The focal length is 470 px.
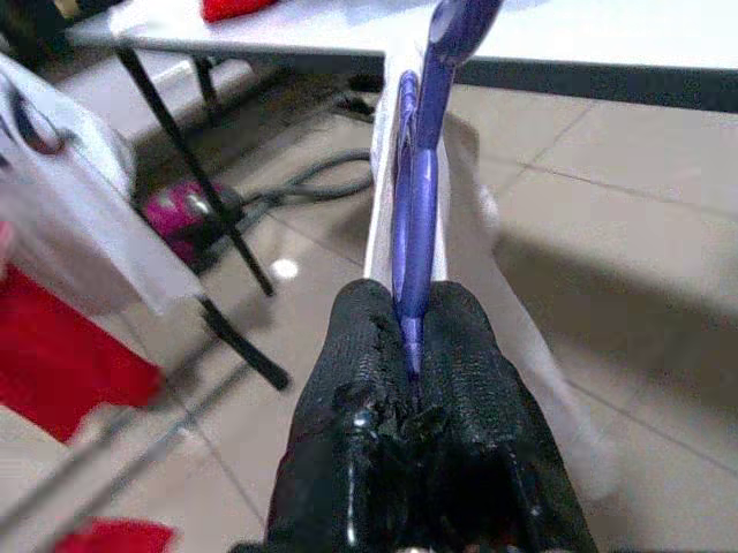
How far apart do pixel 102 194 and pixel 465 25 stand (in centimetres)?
76.2

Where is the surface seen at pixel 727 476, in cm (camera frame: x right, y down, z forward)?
(55.9, 30.7, 72.2)

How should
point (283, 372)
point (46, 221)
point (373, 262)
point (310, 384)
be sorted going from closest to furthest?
1. point (310, 384)
2. point (373, 262)
3. point (46, 221)
4. point (283, 372)

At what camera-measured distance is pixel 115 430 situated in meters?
1.086

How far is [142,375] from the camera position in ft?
2.972

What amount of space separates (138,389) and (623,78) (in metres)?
0.939

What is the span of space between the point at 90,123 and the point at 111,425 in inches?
29.59

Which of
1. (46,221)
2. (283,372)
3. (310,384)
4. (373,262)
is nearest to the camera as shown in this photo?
(310,384)

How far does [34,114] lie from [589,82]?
0.683 meters

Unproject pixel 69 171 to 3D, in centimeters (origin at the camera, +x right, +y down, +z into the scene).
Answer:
(-42.5, -15.3, 66.9)

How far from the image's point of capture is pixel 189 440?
0.993 m

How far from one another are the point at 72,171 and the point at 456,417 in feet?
2.517

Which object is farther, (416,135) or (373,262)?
(373,262)

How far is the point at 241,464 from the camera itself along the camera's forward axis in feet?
2.995

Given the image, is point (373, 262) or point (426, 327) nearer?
point (426, 327)

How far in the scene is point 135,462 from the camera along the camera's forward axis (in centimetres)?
99.7

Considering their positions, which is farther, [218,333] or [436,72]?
[218,333]

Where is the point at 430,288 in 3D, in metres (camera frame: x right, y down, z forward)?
(0.011, 0.002, 0.083)

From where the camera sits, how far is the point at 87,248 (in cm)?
75.4

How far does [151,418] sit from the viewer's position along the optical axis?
1.073 m

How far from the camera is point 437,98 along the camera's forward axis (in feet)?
0.238

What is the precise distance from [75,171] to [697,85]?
0.735 meters

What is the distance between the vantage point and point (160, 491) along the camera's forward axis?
927 mm
